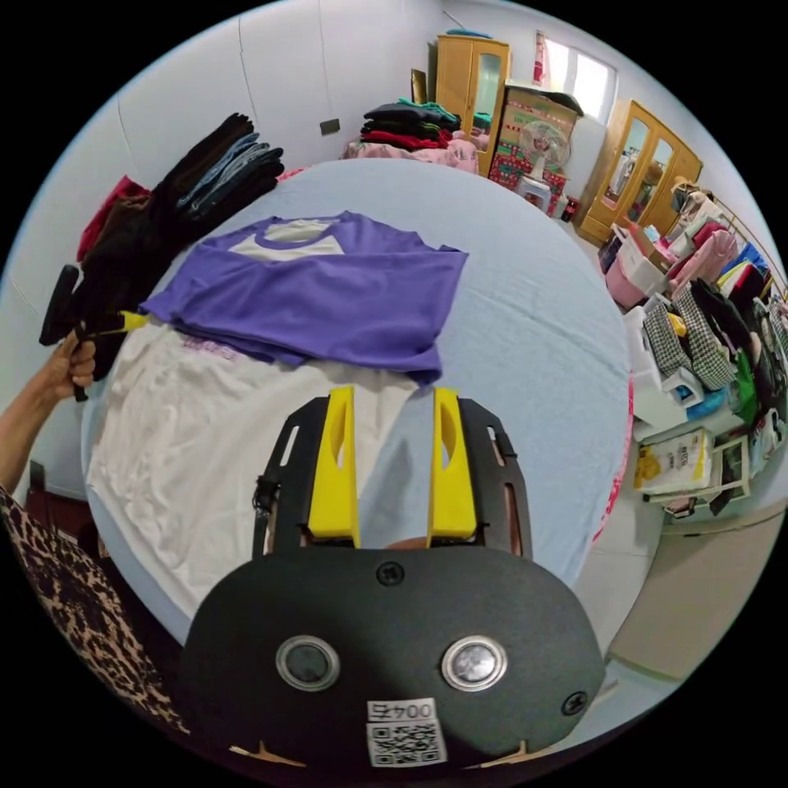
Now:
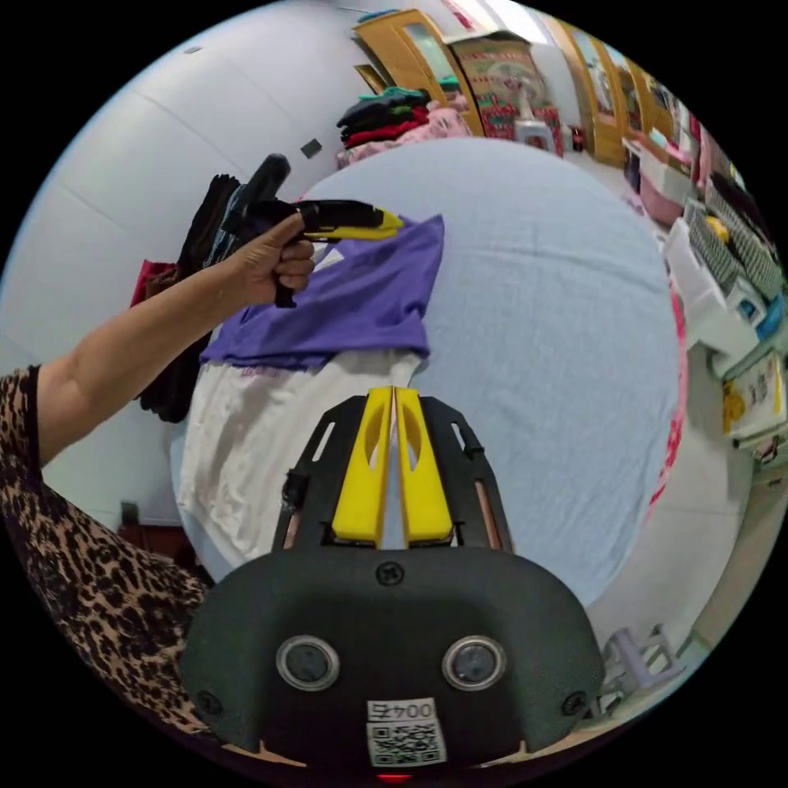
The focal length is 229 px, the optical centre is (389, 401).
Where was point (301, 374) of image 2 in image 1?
[265, 366]
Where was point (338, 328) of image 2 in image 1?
[327, 327]
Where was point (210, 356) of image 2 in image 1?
[150, 310]
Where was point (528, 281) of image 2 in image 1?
[522, 340]
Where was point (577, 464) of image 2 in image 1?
[542, 505]
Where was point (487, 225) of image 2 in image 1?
[494, 274]
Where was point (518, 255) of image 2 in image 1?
[517, 313]
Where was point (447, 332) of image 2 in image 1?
[445, 367]
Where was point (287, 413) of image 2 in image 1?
[242, 410]
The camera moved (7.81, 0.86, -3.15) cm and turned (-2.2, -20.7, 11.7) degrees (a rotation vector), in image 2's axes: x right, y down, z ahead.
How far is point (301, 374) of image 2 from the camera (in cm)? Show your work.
Same point in image 1: (265, 366)
Lens distortion: too large to triangulate
Depth ≈ 34.6 cm
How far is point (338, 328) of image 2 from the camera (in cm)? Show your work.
Same point in image 1: (327, 327)
Lens distortion: small
Without the rotation = (327, 327) rotated by (2.2, 20.7, -11.7) degrees = (396, 326)
Shift in x = 396 − 338 = 58 px
Pixels from centre = 396 − 389 = 7 px
Depth = (focal length × move right − pixels from centre × move ahead) ÷ shift = (229 × 7.81 − 7 × (-3.15)) ÷ 58 = (1788.49 − (-22.05)) ÷ 58 = 1810.54 ÷ 58 = 31.2 cm
